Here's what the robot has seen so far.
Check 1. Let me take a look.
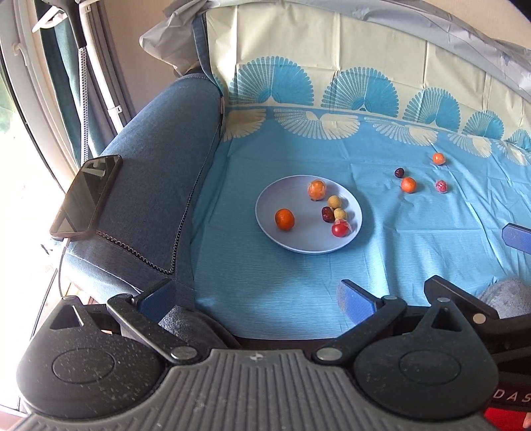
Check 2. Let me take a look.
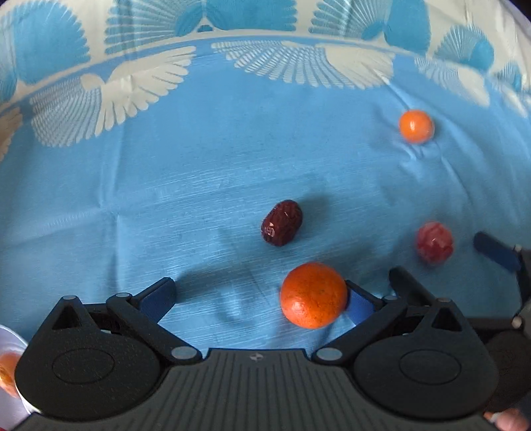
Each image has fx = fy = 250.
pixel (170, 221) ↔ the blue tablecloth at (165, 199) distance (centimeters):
1.9
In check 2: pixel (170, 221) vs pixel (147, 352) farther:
pixel (170, 221)
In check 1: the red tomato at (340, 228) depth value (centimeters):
39.6
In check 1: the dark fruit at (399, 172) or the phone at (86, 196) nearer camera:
phone
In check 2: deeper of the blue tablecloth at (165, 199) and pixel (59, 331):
blue tablecloth at (165, 199)
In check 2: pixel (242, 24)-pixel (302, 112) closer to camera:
pixel (302, 112)
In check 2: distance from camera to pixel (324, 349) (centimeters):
6.2
